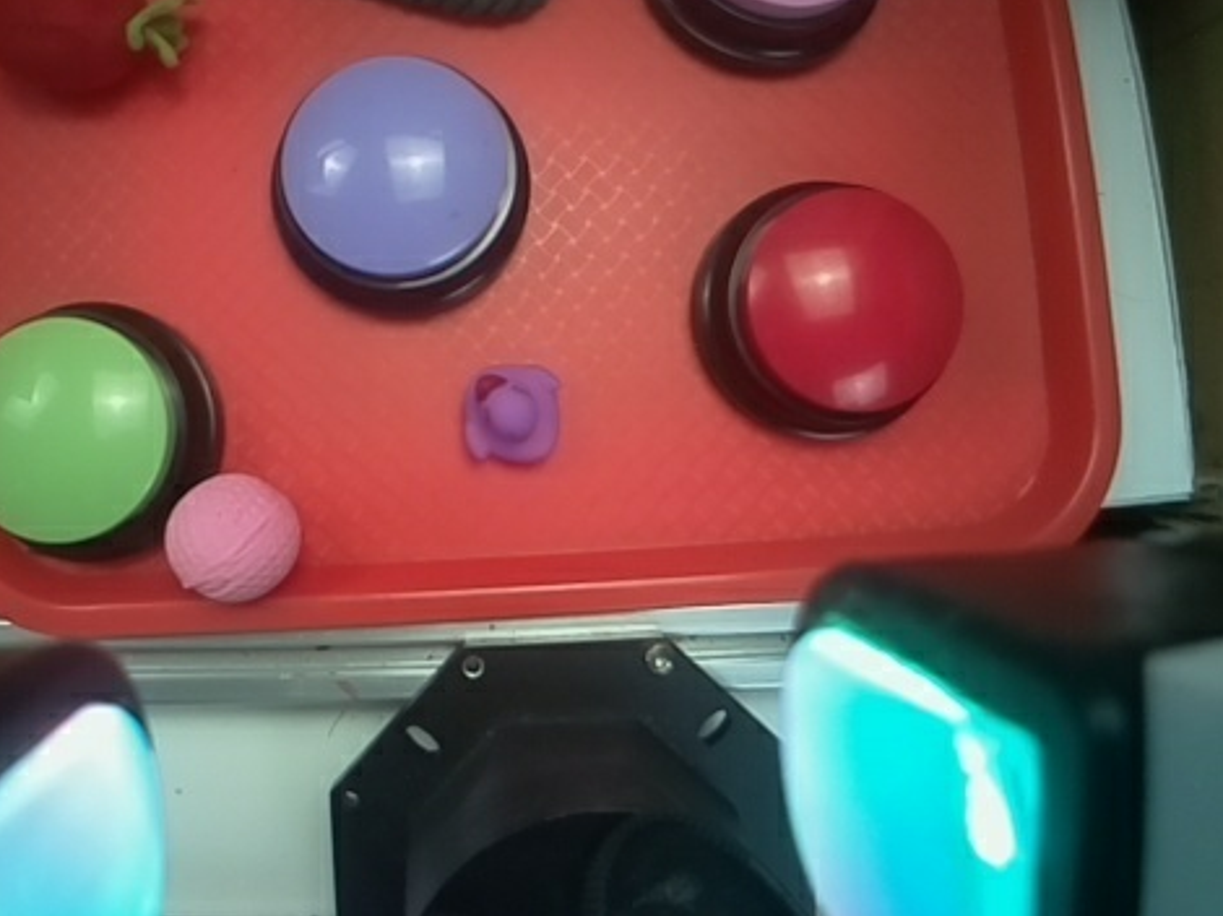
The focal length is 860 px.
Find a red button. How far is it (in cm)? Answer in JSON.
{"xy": [833, 300], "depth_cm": 25.7}
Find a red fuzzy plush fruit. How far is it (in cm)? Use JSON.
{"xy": [68, 24], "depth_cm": 26.4}
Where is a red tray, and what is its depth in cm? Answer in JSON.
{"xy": [529, 581], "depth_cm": 27.6}
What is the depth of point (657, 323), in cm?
29.1
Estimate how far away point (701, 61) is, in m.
0.297
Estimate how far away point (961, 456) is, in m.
0.287
